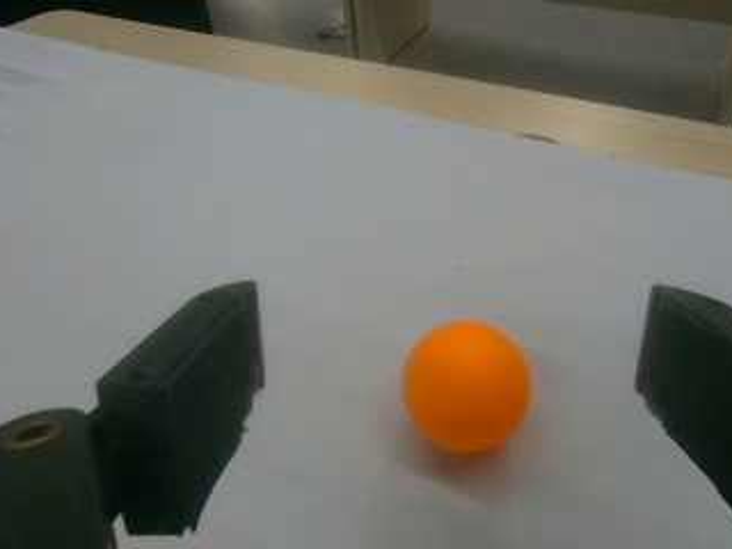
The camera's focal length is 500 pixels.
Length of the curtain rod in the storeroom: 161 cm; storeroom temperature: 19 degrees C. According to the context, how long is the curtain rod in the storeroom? 161 cm
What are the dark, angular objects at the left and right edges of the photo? Gripper fingers
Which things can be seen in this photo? An orange ball, two dark gripper fingers, a white-topped table with a wooden edge, and the floor are in view.
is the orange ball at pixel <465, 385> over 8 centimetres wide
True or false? false
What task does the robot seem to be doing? The gripper seems to be getting ready to grasp something on the table.
